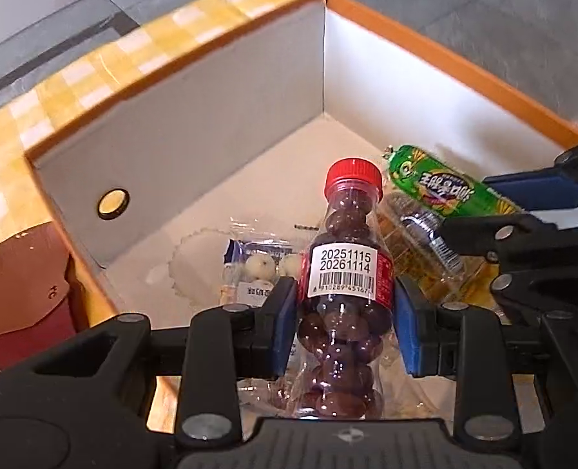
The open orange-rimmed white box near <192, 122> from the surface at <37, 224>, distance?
roughly 14.3cm
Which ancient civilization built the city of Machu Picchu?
The Inca
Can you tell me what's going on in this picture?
A black gripper with blue pads holds a clear, red-capped bottle of round dark brown pieces over an open white box with an orange rim that contains other packaged items.
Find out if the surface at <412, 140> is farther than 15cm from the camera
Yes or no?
yes
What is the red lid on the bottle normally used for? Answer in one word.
Sealing
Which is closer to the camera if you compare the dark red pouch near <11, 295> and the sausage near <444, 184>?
the sausage
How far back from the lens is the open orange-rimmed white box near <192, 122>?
roughly 27.2cm
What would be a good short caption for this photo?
Gripper holding a snack bottle over a box
